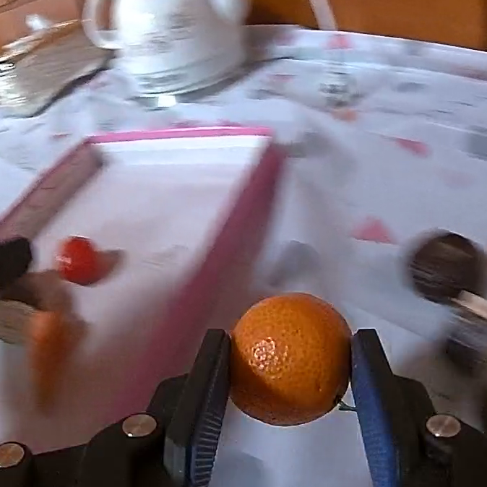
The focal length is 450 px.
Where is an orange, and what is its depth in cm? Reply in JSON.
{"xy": [292, 342], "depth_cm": 11.1}
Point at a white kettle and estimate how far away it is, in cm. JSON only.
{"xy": [176, 35], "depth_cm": 43.3}
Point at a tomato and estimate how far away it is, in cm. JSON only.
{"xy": [76, 260], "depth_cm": 25.3}
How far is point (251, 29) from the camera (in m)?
0.547
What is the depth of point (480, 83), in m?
0.396
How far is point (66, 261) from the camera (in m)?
0.252
